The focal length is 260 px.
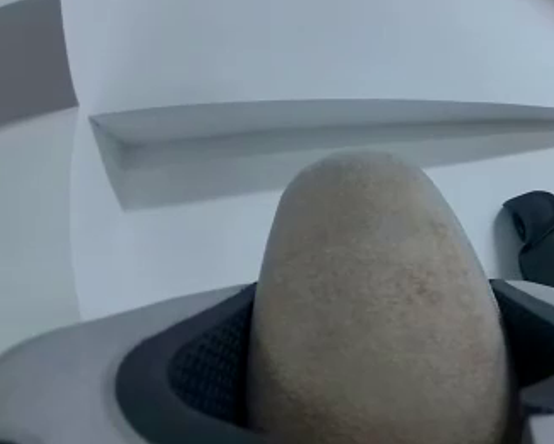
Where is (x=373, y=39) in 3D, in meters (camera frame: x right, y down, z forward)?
(0.217, -0.468, 0.522)

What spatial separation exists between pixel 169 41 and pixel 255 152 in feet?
1.037

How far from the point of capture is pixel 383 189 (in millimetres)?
80

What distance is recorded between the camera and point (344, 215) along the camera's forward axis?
0.078 metres

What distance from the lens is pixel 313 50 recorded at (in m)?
0.504

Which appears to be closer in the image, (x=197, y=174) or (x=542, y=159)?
(x=197, y=174)

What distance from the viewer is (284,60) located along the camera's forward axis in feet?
1.625

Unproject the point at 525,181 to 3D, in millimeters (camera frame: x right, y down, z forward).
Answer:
(973, -116, 696)

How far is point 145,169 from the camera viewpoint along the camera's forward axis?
62.0cm

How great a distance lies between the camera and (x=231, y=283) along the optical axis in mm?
607

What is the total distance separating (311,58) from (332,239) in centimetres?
56.0

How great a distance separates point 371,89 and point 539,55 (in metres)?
1.112

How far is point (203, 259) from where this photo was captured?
2.000 ft

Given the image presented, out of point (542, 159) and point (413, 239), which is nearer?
point (413, 239)

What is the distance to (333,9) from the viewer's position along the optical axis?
1.720 feet

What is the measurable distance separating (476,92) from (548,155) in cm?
70.2

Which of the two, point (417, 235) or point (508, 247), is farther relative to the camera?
point (508, 247)

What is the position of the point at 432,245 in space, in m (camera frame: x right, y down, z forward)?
(0.043, 0.009, 0.065)

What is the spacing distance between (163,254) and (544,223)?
3.692 ft

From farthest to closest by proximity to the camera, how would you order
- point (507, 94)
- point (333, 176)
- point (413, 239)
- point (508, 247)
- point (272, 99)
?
point (508, 247) → point (507, 94) → point (272, 99) → point (333, 176) → point (413, 239)

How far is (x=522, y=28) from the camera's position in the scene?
625mm

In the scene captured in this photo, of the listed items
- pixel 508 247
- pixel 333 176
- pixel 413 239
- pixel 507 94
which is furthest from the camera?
pixel 508 247

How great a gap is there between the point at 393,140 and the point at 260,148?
0.381 meters
